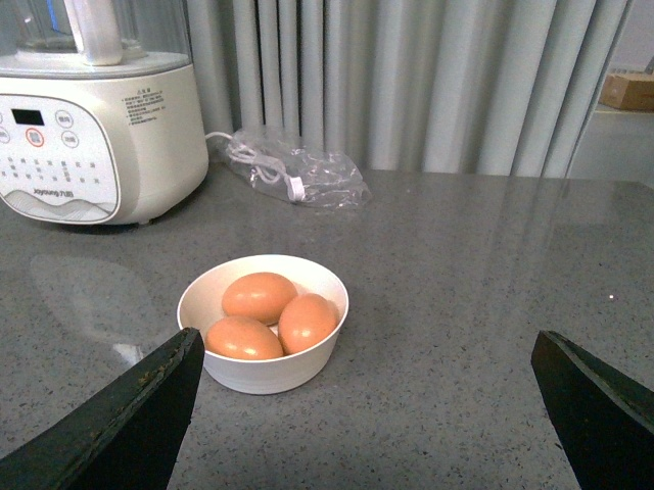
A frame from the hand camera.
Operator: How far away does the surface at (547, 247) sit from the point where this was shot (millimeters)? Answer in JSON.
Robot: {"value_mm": 460}
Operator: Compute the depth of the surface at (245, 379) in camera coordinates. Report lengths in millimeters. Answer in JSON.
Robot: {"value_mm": 252}
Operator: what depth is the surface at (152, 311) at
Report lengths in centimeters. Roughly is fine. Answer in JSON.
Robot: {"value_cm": 35}
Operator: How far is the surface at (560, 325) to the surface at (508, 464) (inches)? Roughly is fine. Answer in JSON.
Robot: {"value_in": 6}
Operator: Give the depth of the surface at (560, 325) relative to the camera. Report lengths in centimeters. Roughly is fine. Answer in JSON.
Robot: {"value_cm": 34}
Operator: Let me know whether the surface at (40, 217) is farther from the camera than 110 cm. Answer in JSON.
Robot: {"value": false}
